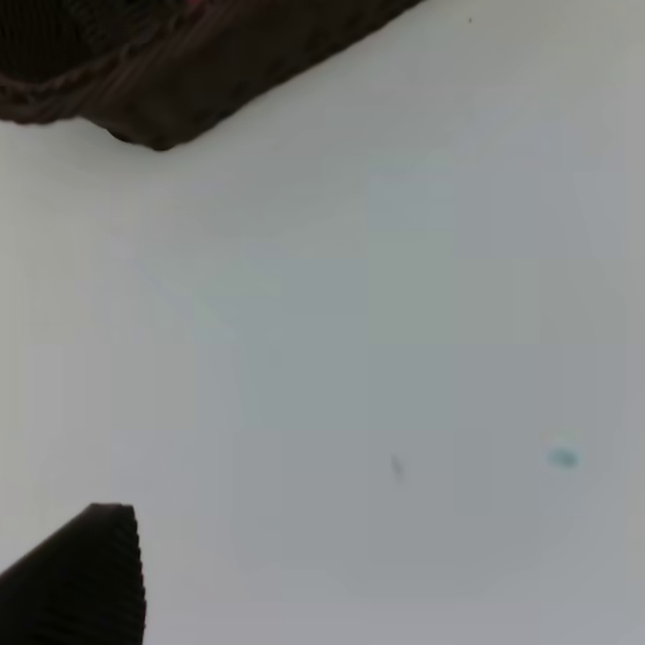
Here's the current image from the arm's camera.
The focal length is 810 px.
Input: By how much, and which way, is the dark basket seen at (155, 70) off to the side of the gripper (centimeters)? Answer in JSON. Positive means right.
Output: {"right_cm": -8.3}
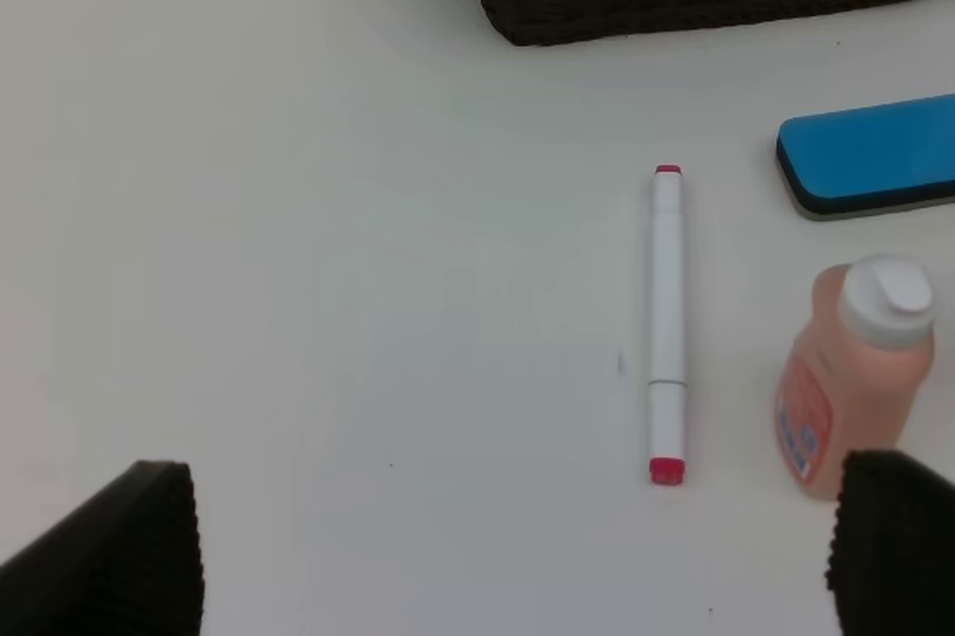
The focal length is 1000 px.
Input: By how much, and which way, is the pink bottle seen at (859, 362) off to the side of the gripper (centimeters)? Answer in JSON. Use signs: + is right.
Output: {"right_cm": 11.1}
